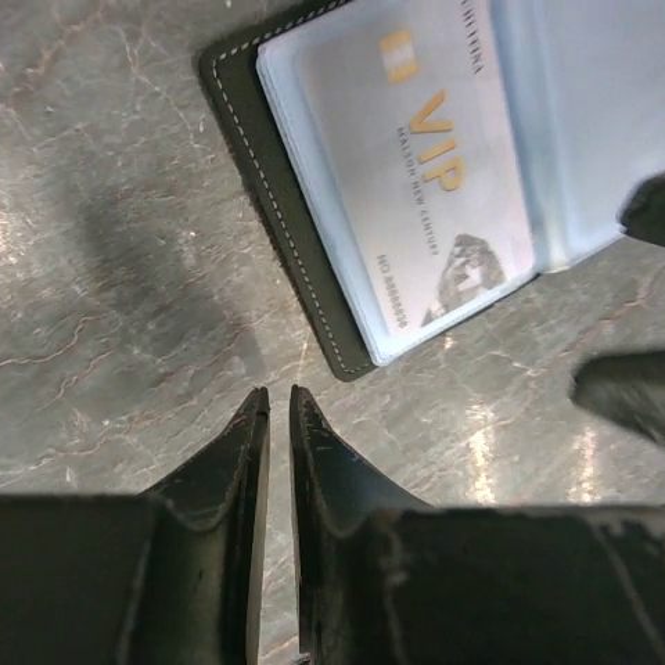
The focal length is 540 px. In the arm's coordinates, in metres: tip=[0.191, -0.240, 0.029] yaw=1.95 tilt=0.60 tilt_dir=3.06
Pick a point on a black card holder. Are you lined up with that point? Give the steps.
Black card holder: pixel (229, 75)
Going straight down, the gripper lands at: (258, 376)
Offset right in the picture: about -0.009 m
Offset up in the picture: about 0.083 m
Picture right, in the arm's axes = (cos(yaw), sin(yaw)) = (cos(1.95), sin(1.95)) = (-0.370, 0.929)
Picture up, in the arm's axes = (-sin(yaw), cos(yaw)) = (-0.929, -0.370)
Move = offset right * picture right + offset up * picture up = -0.009 * (-0.370, 0.929) + 0.083 * (-0.929, -0.370) = (-0.074, -0.039) m
New position = tip + move = (0.191, -0.240) + (-0.074, -0.039) = (0.117, -0.279) m
Length of the move = sqrt((-0.074)^2 + (-0.039)^2) = 0.084 m
Lined up (within 0.02 m)? 0.084 >= 0.02, so no
